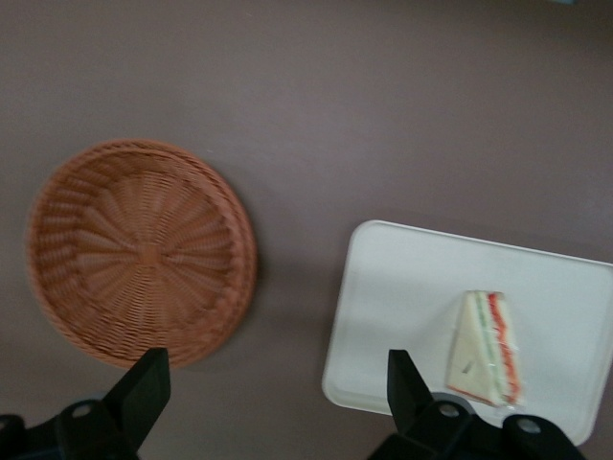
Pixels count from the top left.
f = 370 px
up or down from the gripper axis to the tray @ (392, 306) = Down
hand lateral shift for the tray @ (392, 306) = Right: 5.0 inches
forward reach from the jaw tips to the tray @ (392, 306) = 13.1 inches
